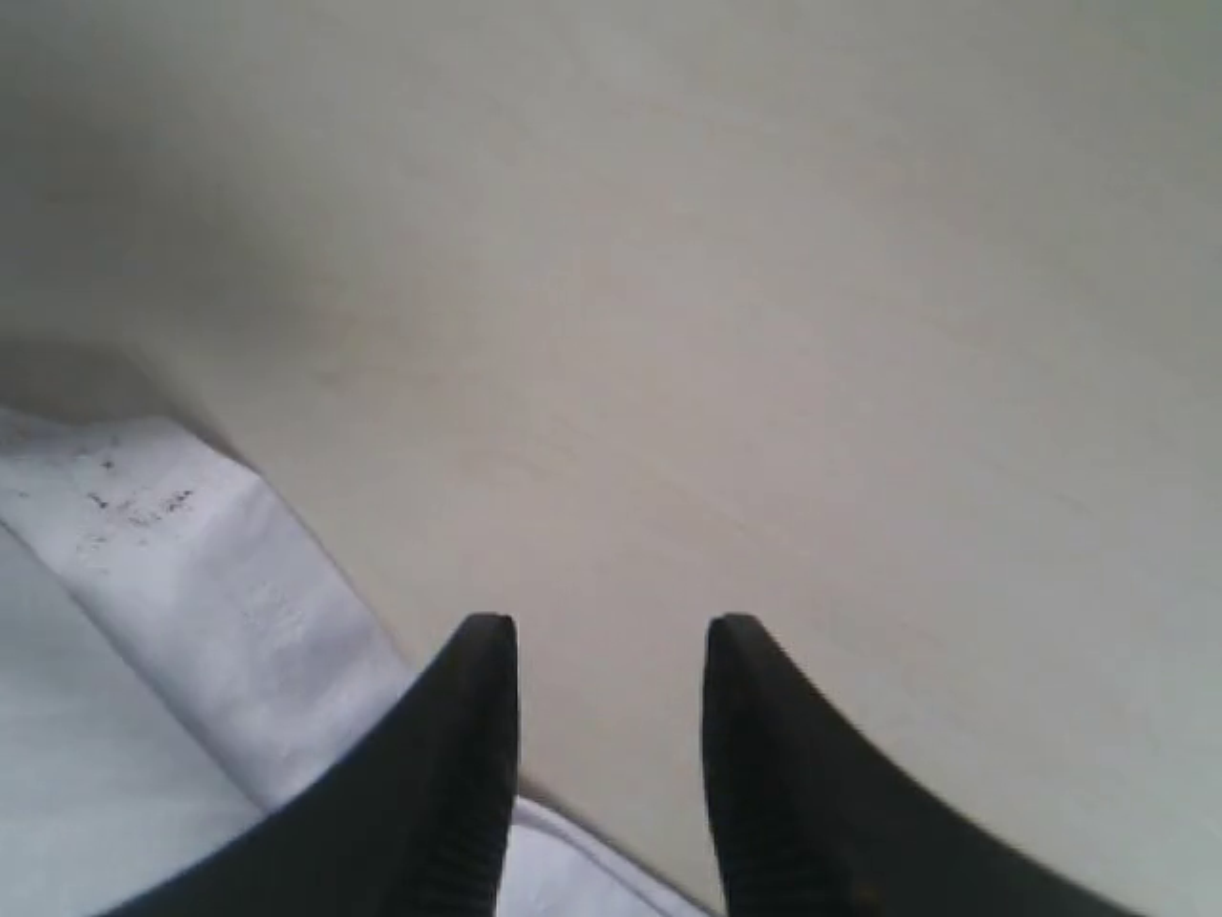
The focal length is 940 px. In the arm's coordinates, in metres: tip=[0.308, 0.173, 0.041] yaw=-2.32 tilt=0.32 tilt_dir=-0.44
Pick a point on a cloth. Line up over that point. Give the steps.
Cloth: at (188, 564)
Where the gripper would land: (641, 588)
Error right in the picture ≈ -0.088 m
Error up in the picture ≈ 0.002 m
Picture right, in the arm's axes = (cos(yaw), sin(yaw)) = (cos(-2.32), sin(-2.32)) = (-0.681, -0.732)
Picture up, in the arm's axes = (-sin(yaw), cos(yaw)) = (0.732, -0.681)
Move = error right × picture right + error up × picture up = -0.088 × (-0.681, -0.732) + 0.002 × (0.732, -0.681) = (0.061, 0.063) m
Goal = tip + move = (0.308, 0.173) + (0.061, 0.063) = (0.369, 0.236) m
Length of the move = √(0.061² + 0.063²) = 0.088 m
Lined up already (within 0.02 m)? 0.088 ≥ 0.02, so no
